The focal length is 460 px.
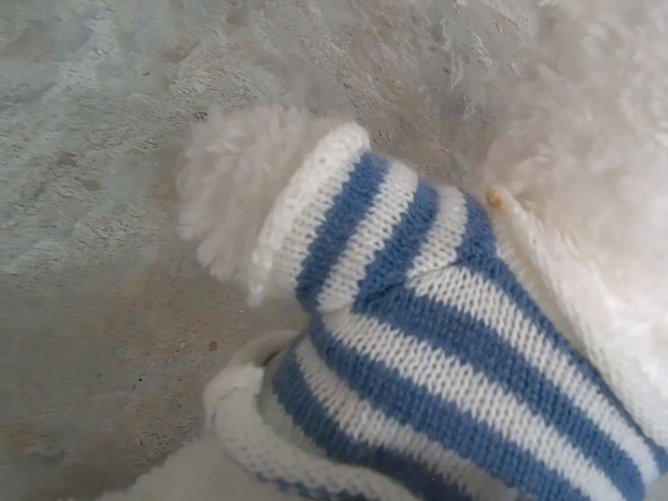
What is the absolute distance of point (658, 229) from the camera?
0.089 meters

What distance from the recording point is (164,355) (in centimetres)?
21.3

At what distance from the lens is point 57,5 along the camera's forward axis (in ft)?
0.805

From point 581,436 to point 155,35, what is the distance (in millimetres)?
258

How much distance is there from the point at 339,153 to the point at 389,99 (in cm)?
21.4

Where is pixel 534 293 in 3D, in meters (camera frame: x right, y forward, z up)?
(0.044, 0.093, -0.009)

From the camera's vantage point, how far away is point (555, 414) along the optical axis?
0.292 feet

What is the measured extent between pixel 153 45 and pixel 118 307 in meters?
0.125

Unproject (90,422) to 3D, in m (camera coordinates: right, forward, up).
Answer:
(-0.089, 0.198, -0.061)

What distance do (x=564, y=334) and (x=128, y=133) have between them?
214 mm

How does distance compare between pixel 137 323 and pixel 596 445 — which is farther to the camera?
pixel 137 323

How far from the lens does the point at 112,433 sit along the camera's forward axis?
0.199m

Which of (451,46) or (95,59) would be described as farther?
(451,46)

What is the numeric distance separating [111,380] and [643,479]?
0.633ft

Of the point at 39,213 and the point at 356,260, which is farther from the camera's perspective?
the point at 39,213

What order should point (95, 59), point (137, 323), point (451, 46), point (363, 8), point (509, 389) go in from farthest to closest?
1. point (451, 46)
2. point (363, 8)
3. point (95, 59)
4. point (137, 323)
5. point (509, 389)

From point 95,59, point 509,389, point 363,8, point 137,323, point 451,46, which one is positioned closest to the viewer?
point 509,389

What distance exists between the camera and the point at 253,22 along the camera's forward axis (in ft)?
0.925

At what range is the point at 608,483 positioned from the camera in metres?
0.094

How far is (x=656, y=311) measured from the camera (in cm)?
8.9

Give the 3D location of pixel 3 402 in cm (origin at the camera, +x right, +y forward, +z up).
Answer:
(-11.3, 19.2, -5.1)

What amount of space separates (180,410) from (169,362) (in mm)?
20

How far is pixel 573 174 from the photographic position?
99 mm
